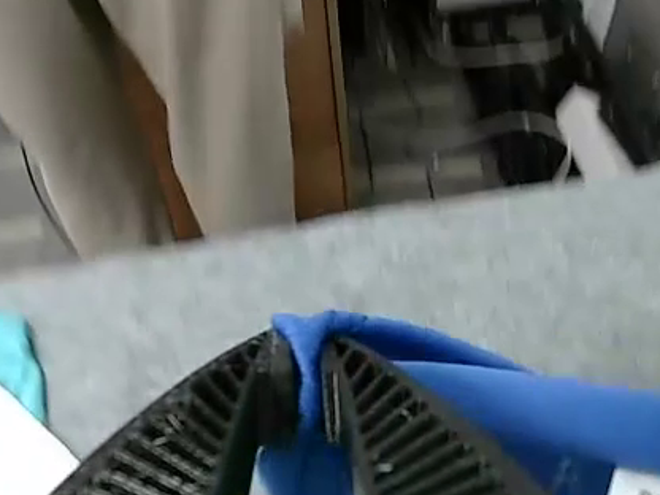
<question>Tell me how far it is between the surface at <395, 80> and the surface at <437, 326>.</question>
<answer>~1282mm</answer>
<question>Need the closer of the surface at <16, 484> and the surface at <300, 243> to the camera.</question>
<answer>Going with the surface at <16, 484>.</answer>
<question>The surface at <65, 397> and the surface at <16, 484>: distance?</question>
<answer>60mm</answer>
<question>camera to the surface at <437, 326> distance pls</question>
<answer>The depth is 468mm.</answer>
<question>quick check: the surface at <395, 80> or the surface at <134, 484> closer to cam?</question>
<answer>The surface at <134, 484> is closer to the camera.</answer>
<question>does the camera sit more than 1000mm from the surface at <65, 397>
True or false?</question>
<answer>false</answer>
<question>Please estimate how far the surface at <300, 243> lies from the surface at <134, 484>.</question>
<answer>Roughly 442mm.</answer>
